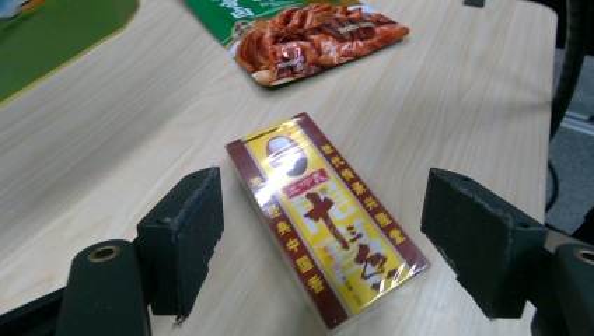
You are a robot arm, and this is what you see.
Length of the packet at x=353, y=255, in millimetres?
115 millimetres
